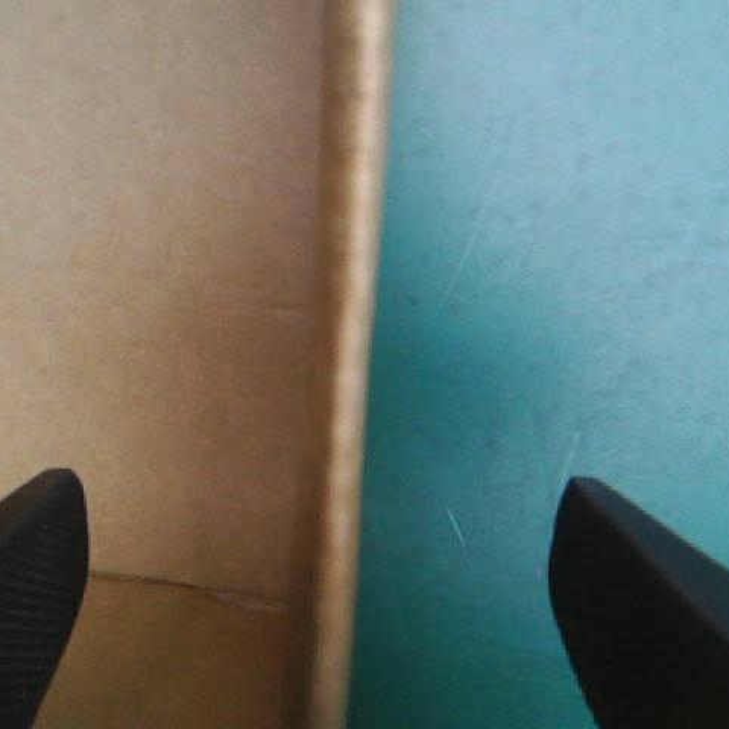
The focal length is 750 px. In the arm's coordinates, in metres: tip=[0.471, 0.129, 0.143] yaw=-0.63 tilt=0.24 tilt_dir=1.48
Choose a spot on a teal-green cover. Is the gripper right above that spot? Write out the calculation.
Teal-green cover: pixel (590, 284)
Spot straight below the gripper: (347, 433)
Offset right in the image ≈ 0.051 m
Offset up in the image ≈ 0.036 m
Image right, in the arm's axes = (cos(yaw), sin(yaw)) = (cos(-0.63), sin(-0.63)) = (0.808, -0.589)
Image up, in the arm's axes = (-sin(yaw), cos(yaw)) = (0.589, 0.808)
Move = offset right × image right + offset up × image up = 0.051 × (0.808, -0.589) + 0.036 × (0.589, 0.808) = (0.062, -0.001) m
Target = tip + move = (0.471, 0.129) + (0.062, -0.001) = (0.533, 0.128) m
Distance to move = √(0.062² + (-0.001)²) = 0.062 m
Lined up (within 0.02 m)? 0.062 ≥ 0.02, so no
